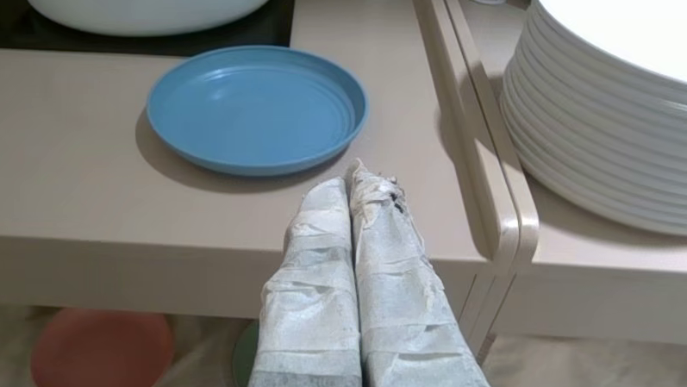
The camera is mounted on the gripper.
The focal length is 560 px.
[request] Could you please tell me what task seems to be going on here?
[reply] Handling or sorting plates
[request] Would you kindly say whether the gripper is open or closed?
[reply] Closed
[request] the depth at the point at column 608, row 264?
[reply] I'd estimate 416 millimeters.
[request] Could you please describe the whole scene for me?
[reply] A gripper with fingers wrapped in whitish tape points toward a blue plate on a beige surface. A tall stack of white plates stands to the right, and part of a white container sits on something dark at the top left. Below the surface, a reddish-pink round item and a bit of a green one can be seen.
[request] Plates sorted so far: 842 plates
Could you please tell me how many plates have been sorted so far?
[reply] So far, 842 plates have been sorted.
